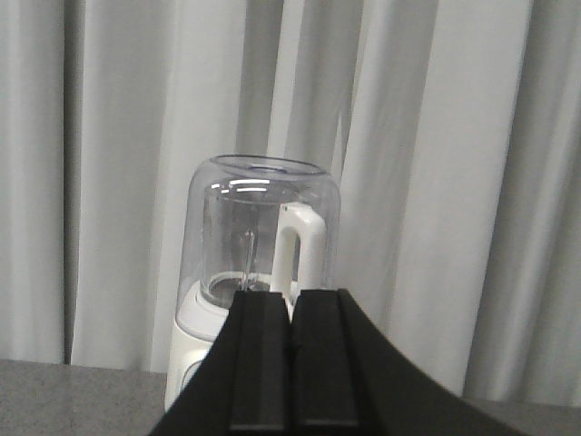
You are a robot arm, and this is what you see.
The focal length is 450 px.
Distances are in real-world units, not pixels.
Operator: How far is the spot at <492, 315> away from the spot at <383, 413>? Answer in a sentence.
Robot: The segment joining the spot at <492, 315> and the spot at <383, 413> has a length of 0.757 metres.
Operator: If you measured straight from the spot at <310, 400> to the spot at <169, 287> with a ruler, what would you get? Answer in a sentence.
Robot: Going straight from the spot at <310, 400> to the spot at <169, 287> covers 0.652 metres.
Operator: The spot at <430, 145> and the spot at <296, 363>: distance? Answer in a sentence.
Robot: The spot at <296, 363> lies at a distance from the spot at <430, 145> of about 0.645 metres.
Operator: what depth is the spot at <430, 145> at
Answer in a sentence.
Robot: The depth of the spot at <430, 145> is 0.680 metres.
Operator: Checking: how far is the spot at <296, 363> from my camera right now? Answer in a sentence.
Robot: The scene depth at the spot at <296, 363> is 0.082 metres.
Operator: Could you figure out which of the spot at <310, 400> and the spot at <492, 315> is farther away? Answer in a sentence.
Robot: Between the spot at <310, 400> and the spot at <492, 315>, the one lying at greater depth is the spot at <492, 315>.
Operator: For the spot at <349, 330> and the spot at <169, 287>, whose distance to the camera is larger? Answer in a sentence.
Robot: Comparing the spot at <169, 287> and the spot at <349, 330>, the more distant object is the spot at <169, 287>.
Operator: What depth does the camera see the spot at <383, 413> at? Answer in a sentence.
Robot: The estimated depth of the spot at <383, 413> from the camera is 0.065 metres.
